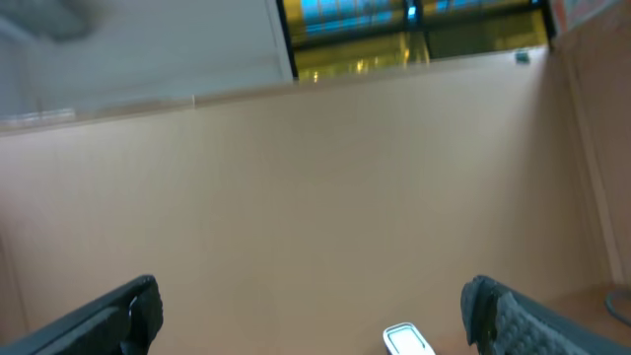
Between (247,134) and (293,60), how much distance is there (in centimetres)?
210.7

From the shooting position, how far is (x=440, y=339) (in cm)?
88.3

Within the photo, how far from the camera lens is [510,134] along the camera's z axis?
0.942 meters

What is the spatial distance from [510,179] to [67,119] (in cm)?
120.8

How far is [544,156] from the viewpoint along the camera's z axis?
3.142 feet

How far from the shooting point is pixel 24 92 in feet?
7.693

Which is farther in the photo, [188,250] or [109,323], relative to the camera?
[188,250]

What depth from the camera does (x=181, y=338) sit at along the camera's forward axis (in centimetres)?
79.7

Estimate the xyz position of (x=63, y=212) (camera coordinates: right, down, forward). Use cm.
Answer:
(-61.4, 8.2, 76.8)

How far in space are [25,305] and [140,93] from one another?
2189 mm

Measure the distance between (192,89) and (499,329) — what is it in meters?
2.854

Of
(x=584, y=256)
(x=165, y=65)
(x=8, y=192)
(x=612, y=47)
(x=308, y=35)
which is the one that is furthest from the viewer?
(x=308, y=35)

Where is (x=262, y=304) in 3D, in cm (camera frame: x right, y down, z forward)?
(-14.0, 32.5, 82.7)

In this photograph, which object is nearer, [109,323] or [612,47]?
[109,323]

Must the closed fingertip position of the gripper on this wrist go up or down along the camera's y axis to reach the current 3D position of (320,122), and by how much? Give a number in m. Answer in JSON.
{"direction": "up", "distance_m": 0.184}

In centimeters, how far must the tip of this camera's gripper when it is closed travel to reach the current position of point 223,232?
76.8

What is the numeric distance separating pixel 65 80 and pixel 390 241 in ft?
9.353

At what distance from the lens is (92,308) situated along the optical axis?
0.232ft

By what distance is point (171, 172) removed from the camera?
0.803m

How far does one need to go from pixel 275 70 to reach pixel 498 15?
2129mm

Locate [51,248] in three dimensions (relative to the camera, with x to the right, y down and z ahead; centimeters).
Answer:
(-63.8, 16.9, 76.2)

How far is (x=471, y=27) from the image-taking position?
2.901 metres

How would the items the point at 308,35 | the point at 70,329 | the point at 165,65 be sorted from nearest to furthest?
the point at 70,329 → the point at 165,65 → the point at 308,35

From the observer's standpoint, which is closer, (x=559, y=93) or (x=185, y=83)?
(x=559, y=93)

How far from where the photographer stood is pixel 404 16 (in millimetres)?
2920

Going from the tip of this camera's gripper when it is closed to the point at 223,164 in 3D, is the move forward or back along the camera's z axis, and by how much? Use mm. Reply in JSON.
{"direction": "forward", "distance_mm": 727}

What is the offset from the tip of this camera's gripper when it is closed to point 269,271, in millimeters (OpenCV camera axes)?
(-121, 208, 736)
